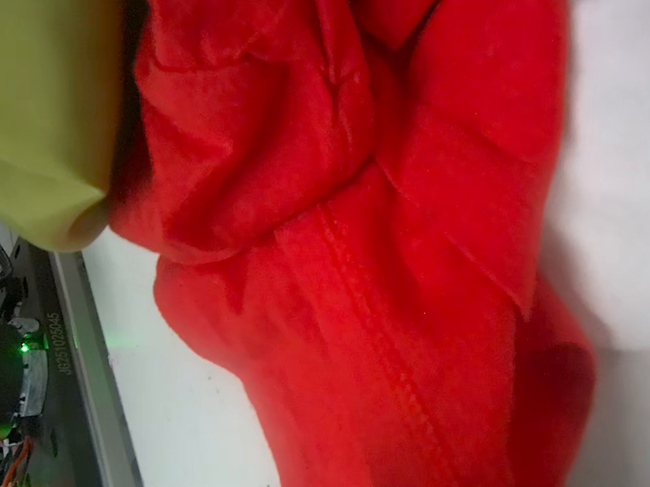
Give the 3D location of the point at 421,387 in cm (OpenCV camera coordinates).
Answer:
(1.9, 2.6, 7.7)

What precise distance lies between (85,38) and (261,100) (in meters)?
0.037

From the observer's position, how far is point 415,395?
7.8 cm

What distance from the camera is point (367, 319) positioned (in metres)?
0.088

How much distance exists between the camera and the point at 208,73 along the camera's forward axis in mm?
89

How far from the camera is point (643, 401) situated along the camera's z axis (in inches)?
3.01

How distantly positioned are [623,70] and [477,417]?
6.7 centimetres

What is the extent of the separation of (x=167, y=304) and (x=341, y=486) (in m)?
0.084

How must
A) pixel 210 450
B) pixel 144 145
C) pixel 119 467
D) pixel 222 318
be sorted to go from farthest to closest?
pixel 119 467, pixel 210 450, pixel 222 318, pixel 144 145

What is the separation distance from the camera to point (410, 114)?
0.098m

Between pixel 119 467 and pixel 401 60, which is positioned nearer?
pixel 401 60

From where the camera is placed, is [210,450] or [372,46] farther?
[210,450]

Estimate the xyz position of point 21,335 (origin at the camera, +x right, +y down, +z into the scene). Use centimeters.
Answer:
(-17.1, 5.2, 28.4)

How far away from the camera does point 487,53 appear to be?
8.5 centimetres

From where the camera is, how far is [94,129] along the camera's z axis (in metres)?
0.103

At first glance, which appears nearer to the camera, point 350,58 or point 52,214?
point 350,58

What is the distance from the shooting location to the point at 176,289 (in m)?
0.153

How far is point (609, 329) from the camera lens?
0.263 feet

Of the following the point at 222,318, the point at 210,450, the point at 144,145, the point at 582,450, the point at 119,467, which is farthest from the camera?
the point at 119,467

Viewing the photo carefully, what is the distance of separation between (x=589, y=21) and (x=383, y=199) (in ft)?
0.173

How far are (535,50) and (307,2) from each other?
0.046 meters

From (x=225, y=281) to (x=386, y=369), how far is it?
0.069 meters

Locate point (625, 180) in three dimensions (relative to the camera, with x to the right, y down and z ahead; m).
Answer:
(0.059, -0.012, 0.075)
